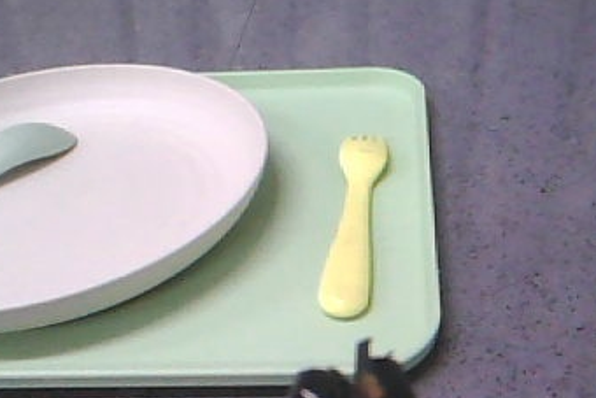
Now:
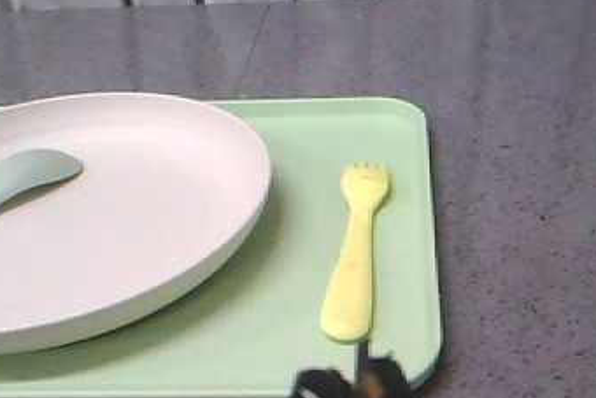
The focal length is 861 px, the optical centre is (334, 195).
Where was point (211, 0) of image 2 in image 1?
out of view
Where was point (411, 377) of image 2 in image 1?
[410, 355]
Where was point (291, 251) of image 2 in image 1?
[288, 226]
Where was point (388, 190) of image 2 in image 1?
[386, 162]
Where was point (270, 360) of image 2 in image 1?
[268, 337]
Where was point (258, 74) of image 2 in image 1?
[254, 45]
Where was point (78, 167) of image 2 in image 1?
[71, 141]
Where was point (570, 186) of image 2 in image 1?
[571, 158]
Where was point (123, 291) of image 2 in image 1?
[118, 268]
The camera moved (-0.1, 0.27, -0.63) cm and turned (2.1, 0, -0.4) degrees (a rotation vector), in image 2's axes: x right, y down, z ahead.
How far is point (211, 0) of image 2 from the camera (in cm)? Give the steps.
Same point in image 1: out of view, so can't triangulate
Depth ≈ 77.5 cm
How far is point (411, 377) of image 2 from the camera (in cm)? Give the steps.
Same point in image 1: (410, 355)
Lens distortion: small
Corrected for the turn = (410, 355) rotated by (-2.1, 0, 0.4) degrees = (409, 388)
Shift in y = 388 − 377 = 11 px
Pixels from centre = 388 − 195 = 193 px
Depth = (focal length × move down − pixels from centre × move ahead) / shift = (861 × 0.27 − 193 × (-0.63)) / 11 = (232.47 − (-121.59)) / 11 = 354.06 / 11 = 32.2 cm
